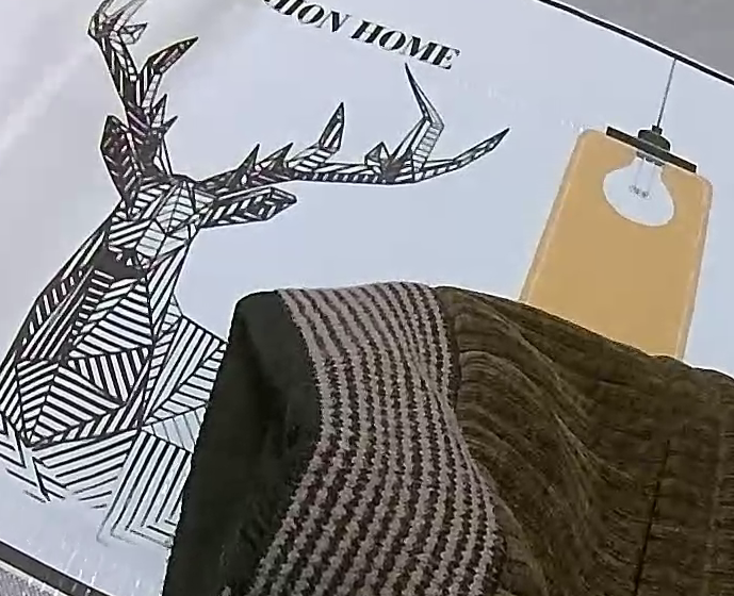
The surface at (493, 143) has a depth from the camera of 0.307 metres.
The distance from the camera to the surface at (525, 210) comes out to 0.288 metres.
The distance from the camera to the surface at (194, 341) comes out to 0.243 metres.
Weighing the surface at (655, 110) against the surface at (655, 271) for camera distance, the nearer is the surface at (655, 271).
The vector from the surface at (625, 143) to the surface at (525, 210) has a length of 0.067 metres.
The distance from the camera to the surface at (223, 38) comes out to 0.321 metres.
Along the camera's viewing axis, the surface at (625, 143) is 0.319 metres out.
